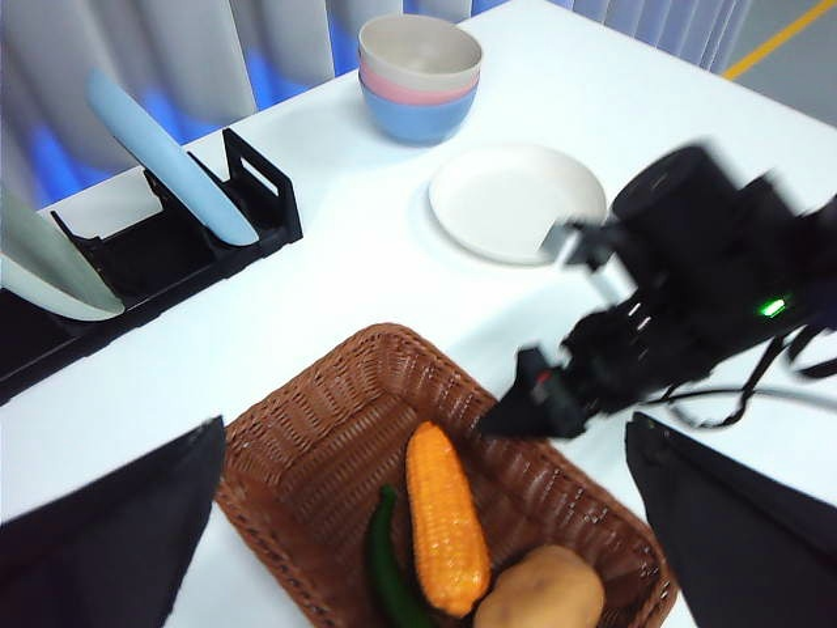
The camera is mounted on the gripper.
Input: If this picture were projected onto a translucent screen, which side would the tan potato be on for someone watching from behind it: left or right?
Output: left
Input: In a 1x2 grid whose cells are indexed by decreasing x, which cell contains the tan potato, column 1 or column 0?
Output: column 0
